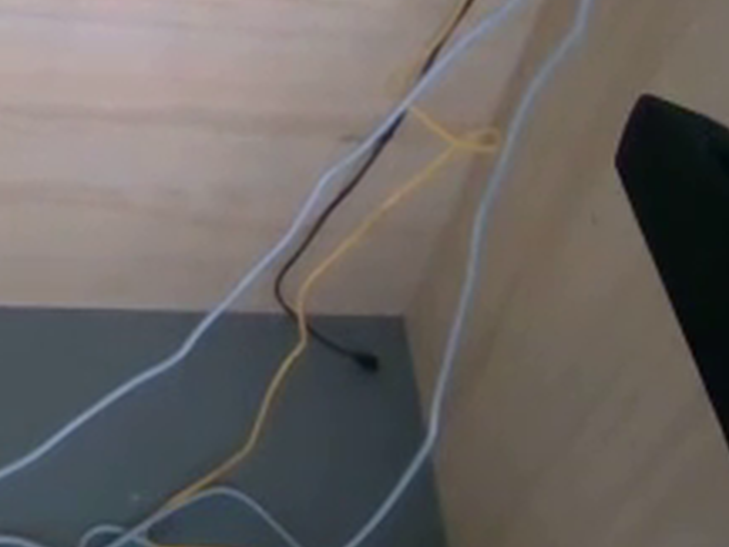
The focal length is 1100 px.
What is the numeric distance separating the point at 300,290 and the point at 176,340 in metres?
0.158

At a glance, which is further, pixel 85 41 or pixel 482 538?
pixel 482 538

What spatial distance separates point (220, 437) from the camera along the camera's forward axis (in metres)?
1.272

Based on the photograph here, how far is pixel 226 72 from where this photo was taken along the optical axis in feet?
3.488

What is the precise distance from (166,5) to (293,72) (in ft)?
0.482

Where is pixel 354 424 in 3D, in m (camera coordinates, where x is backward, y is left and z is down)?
(-1.322, 0.016, 0.171)

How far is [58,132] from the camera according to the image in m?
1.090

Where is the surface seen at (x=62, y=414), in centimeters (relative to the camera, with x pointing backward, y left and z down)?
(-124.2, 33.8, 16.2)

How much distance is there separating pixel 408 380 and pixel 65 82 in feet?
1.829

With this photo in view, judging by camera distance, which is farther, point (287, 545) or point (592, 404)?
point (287, 545)

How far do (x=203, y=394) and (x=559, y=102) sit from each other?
0.527m

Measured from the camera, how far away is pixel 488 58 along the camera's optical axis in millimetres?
1079

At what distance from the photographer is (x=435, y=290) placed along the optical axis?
131.3cm

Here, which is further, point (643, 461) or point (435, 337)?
point (435, 337)

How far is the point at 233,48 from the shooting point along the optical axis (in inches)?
40.98

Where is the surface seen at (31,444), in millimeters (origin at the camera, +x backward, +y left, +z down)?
(-1217, 365, 192)

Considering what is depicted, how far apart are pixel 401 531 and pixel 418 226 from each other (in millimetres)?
329

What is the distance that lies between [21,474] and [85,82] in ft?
1.456

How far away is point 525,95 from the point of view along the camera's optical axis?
3.582ft

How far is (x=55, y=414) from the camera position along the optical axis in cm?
124.0

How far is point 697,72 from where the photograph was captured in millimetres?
846
